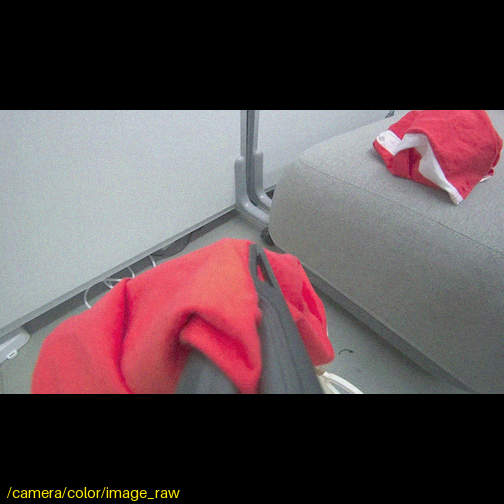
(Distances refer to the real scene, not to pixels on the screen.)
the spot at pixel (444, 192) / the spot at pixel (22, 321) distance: 86.0 cm
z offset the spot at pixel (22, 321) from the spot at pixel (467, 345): 16.2 cm
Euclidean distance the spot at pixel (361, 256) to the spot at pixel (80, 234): 57.7 cm
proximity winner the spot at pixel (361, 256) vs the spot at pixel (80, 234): the spot at pixel (361, 256)
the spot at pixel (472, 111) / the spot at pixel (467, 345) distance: 35.0 cm
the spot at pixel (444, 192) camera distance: 34.1 cm
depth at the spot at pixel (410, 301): 38.3 cm
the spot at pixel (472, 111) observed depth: 31.0 cm
